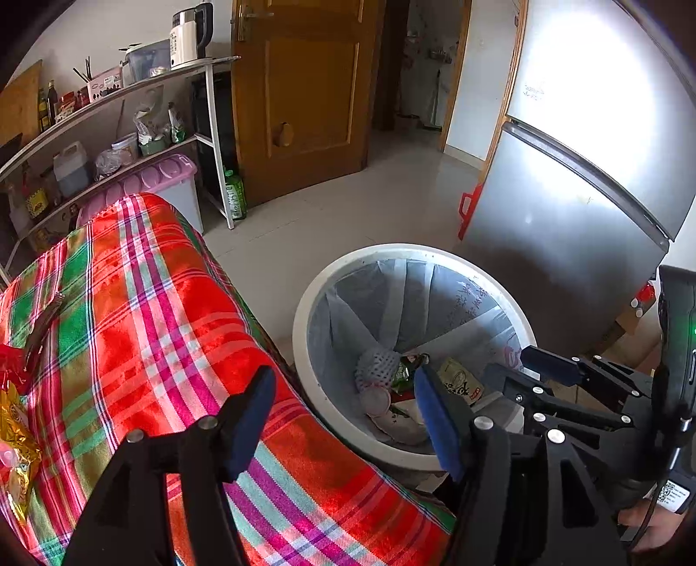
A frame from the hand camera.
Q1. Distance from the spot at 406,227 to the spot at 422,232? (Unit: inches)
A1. Straight line: 3.0 in.

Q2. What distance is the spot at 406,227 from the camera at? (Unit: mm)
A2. Somewhere near 1169 mm.

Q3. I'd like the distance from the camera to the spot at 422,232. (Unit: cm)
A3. The camera is 115.2 cm from the spot at 422,232.

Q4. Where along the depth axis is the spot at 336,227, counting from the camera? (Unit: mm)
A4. Looks like 1113 mm.

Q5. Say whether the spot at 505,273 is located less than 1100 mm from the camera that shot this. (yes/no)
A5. yes

